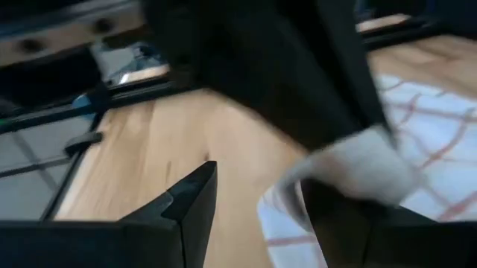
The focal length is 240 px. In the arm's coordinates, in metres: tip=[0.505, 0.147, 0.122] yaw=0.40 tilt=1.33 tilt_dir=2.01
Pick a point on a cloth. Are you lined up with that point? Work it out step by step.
Cloth: at (431, 115)
Spot straight below the gripper: (261, 176)
Gap right in the image ≈ 0.224 m
Gap up in the image ≈ 0.195 m
Image right, in the arm's axes = (cos(yaw), sin(yaw)) = (cos(0.40), sin(0.40)) = (0.921, 0.389)
Image up, in the arm's axes = (-sin(yaw), cos(yaw)) = (-0.389, 0.921)
Move = gap right × image right + gap up × image up = 0.224 × (0.921, 0.389) + 0.195 × (-0.389, 0.921) = (0.130, 0.267) m
Target = tip + move = (0.505, 0.147) + (0.130, 0.267) = (0.635, 0.414) m
Length of the move = √(0.130² + 0.267²) = 0.297 m
Lined up (within 0.02 m)? 0.297 ≥ 0.02, so no
